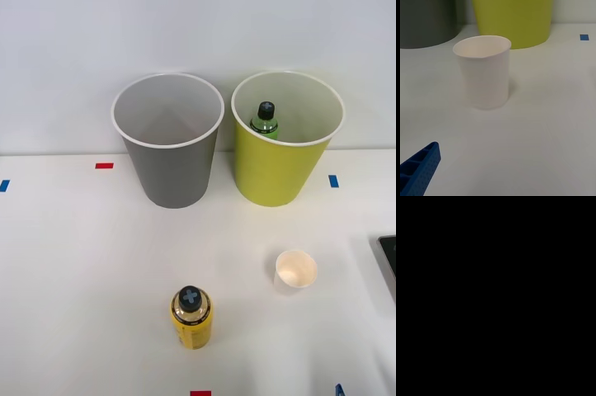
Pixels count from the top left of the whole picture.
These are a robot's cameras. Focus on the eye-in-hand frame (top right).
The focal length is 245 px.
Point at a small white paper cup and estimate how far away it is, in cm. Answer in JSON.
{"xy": [483, 72], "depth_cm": 28.7}
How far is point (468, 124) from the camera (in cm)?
30.0
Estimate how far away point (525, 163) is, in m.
0.245
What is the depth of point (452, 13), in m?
0.554
